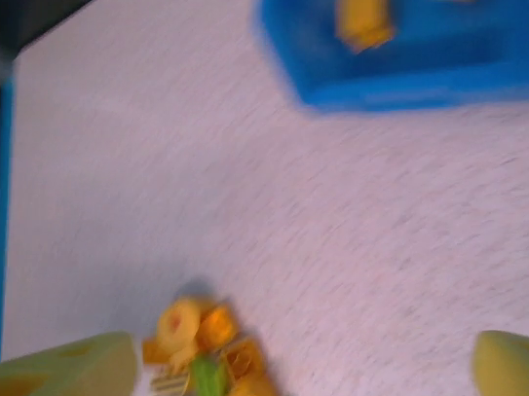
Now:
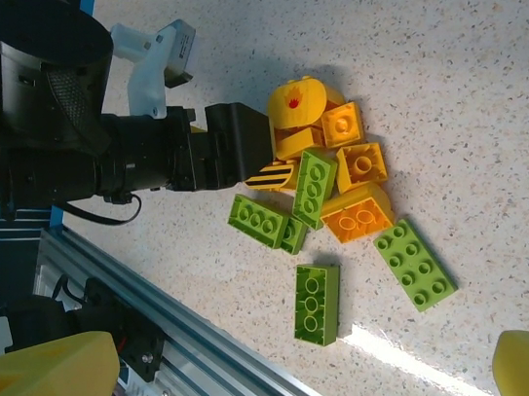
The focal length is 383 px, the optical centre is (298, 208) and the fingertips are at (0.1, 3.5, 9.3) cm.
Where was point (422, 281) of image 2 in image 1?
out of view
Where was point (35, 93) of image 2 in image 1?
out of view
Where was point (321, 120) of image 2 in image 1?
[200, 330]
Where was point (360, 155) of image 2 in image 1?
[239, 352]
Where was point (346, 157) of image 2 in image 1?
[227, 357]
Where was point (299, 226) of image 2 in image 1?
out of view
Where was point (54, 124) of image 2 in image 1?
out of view
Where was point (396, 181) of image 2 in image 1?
[273, 367]
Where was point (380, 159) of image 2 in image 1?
[256, 350]
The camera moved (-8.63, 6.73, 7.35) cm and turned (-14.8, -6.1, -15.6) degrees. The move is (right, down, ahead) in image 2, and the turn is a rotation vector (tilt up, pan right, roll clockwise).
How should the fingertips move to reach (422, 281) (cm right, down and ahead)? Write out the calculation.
Match in image 1: out of view, so can't triangulate
Estimated depth ~ 27.6 cm
Right of the camera = (x - centre x) * depth / focal length = (422 - 298) * 27.6 / 383 = 8.9 cm
Down from the camera = (y - centre y) * depth / focal length = (281 - 208) * 27.6 / 383 = 5.3 cm
Offset = (right, down, depth) - fingertips = (8.9, 5.3, 27.6) - (0.1, 3.5, 9.3) = (8.8, 1.8, 18.3) cm
Would closing now pinch that exact spot? no
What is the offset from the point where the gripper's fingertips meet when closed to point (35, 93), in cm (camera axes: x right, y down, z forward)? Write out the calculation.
Match in image 1: out of view, so can't triangulate
Estimated depth ~ 18.2 cm
Right of the camera ~ -12.7 cm
Down from the camera ~ -5.5 cm
Offset = (right, down, depth) - fingertips = (-12.7, -5.5, 18.2) - (0.1, 3.5, 9.3) = (-12.8, -9.0, 8.9) cm
Would closing now pinch that exact spot? no
